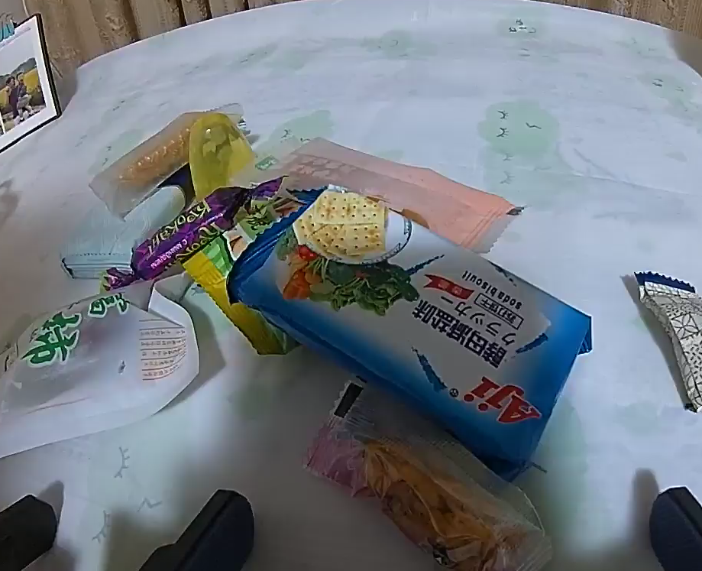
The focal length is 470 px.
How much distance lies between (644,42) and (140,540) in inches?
19.73

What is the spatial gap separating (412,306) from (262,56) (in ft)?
1.211

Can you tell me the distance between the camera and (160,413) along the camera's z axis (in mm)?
139

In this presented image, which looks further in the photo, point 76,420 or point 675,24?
point 675,24

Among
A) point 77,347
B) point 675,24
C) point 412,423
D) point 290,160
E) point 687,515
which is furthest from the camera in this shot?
point 675,24

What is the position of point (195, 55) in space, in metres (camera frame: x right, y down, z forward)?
(-0.180, -0.252, 0.451)

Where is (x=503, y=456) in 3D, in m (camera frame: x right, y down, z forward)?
(0.033, 0.038, 0.095)

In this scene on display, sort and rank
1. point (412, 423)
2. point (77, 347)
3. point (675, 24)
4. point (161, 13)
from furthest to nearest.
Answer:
point (161, 13) > point (675, 24) > point (77, 347) > point (412, 423)

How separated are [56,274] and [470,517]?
226 mm

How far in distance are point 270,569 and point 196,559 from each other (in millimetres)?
29

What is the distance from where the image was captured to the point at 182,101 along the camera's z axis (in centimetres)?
35.2

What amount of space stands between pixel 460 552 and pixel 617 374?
73 millimetres

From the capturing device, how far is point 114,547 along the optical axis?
0.109 meters

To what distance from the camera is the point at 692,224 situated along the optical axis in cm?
16.0

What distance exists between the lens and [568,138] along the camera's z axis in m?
0.218

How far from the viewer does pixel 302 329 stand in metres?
0.115

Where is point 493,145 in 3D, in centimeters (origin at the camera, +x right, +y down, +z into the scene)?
(6.7, -7.1, 21.8)

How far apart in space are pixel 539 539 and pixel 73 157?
0.405 meters

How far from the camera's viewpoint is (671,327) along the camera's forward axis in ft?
0.372

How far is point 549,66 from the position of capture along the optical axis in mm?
296

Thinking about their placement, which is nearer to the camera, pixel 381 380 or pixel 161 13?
pixel 381 380

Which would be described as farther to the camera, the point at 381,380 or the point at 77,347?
the point at 77,347

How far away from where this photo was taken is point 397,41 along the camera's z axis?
1.198 feet
